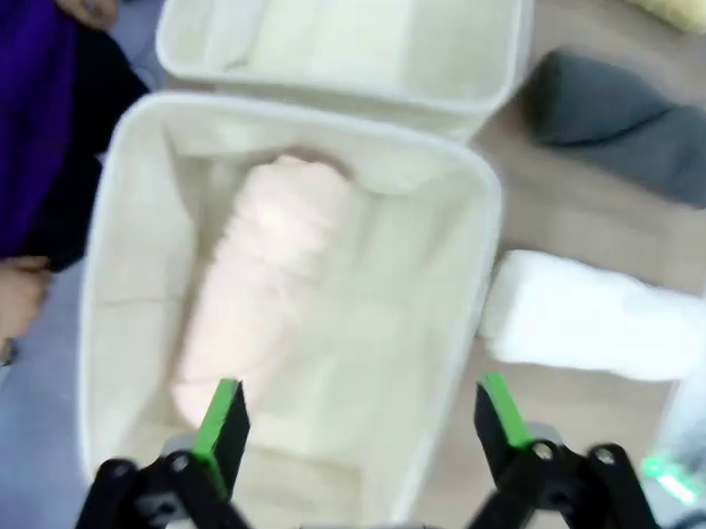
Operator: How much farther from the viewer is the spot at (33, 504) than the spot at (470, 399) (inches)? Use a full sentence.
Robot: Along the optical axis, the spot at (33, 504) lies beyond the spot at (470, 399) by 35.4 inches.
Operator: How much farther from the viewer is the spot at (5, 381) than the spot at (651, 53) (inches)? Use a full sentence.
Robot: Along the optical axis, the spot at (5, 381) lies beyond the spot at (651, 53) by 35.5 inches.
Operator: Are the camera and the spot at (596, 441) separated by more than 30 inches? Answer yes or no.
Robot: No.
